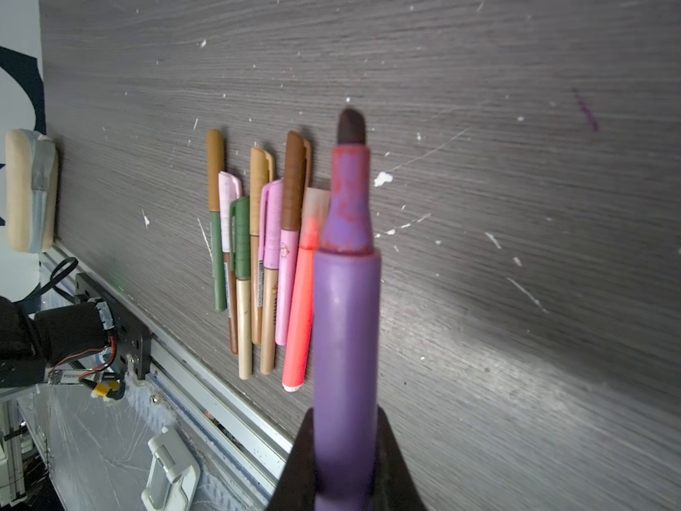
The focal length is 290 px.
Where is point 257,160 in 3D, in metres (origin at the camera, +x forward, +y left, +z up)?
(0.198, 0.057, 0.061)

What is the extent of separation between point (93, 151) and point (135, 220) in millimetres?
129

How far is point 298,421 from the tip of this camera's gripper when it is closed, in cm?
14.4

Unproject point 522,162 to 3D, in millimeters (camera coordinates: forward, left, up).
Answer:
(125, -80, 38)

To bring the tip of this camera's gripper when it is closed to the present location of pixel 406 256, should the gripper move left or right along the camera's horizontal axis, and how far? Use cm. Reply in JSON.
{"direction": "right", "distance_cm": 3.6}

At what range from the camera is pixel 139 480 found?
0.38 meters

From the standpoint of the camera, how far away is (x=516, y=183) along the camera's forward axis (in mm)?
127

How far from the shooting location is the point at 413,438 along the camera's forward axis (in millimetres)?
166

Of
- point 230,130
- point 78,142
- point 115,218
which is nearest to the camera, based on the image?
point 230,130

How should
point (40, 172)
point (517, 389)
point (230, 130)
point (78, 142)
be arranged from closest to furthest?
point (517, 389)
point (230, 130)
point (78, 142)
point (40, 172)

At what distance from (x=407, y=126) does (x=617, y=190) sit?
3.63 inches

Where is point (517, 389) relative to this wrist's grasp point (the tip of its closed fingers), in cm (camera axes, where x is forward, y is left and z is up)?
(4.0, -8.4, -0.9)

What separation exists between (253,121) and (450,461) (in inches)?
9.47

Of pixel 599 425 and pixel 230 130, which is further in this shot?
pixel 230 130

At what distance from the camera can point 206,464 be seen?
0.920 ft

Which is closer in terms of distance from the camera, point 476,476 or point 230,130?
point 476,476

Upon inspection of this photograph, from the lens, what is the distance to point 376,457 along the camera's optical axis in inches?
2.86

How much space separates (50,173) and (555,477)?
644mm

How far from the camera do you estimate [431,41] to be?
0.14m

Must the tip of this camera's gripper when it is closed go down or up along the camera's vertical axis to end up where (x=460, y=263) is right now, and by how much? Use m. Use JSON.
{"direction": "up", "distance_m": 0.047}

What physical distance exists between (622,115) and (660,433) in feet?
0.38

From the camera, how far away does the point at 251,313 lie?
0.23 meters

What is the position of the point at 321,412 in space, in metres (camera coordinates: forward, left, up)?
(0.076, 0.005, -0.039)

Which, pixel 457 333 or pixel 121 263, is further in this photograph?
pixel 121 263

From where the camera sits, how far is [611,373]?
11.5 cm

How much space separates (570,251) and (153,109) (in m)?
0.35

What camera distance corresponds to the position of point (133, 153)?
31.4cm
